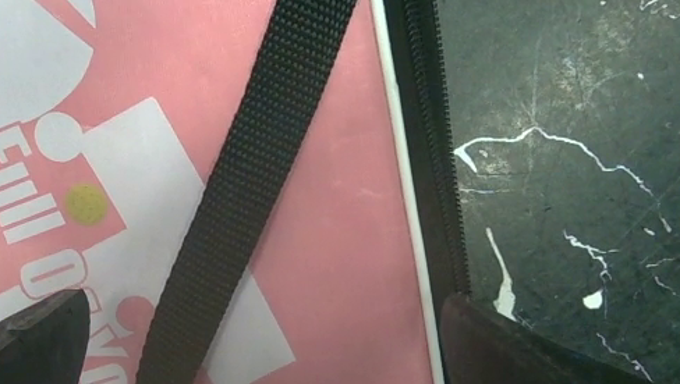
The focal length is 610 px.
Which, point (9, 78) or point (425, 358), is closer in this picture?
point (9, 78)

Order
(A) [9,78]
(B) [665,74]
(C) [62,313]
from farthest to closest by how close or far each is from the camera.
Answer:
(B) [665,74] > (A) [9,78] > (C) [62,313]

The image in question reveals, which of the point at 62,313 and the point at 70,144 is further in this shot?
the point at 70,144

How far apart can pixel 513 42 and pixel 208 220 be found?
92 mm

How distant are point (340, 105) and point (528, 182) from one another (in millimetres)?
59

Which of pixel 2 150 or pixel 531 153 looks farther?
pixel 531 153

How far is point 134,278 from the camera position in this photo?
0.527ft

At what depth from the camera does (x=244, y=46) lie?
0.150 metres

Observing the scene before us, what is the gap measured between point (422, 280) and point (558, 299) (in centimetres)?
4.5

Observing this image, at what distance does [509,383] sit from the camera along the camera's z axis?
0.364 ft

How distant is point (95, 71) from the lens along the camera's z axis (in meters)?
0.149

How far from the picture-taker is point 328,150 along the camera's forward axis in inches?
6.19

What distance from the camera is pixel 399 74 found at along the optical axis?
15.7cm

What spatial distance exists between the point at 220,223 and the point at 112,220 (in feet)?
0.098

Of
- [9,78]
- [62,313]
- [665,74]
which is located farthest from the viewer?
[665,74]

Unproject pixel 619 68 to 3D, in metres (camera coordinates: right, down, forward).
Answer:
(0.072, -0.032, 0.169)

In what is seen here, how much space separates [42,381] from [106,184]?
0.193 feet

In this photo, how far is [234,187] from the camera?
0.156 meters

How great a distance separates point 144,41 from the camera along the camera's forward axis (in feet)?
0.486

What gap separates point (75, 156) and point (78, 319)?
4.4cm

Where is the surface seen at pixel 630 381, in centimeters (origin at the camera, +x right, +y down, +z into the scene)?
(4.4, 2.9, 9.4)

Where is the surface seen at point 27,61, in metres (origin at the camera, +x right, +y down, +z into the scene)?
(-0.079, -0.033, 0.147)

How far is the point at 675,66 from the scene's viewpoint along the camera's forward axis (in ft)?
0.557
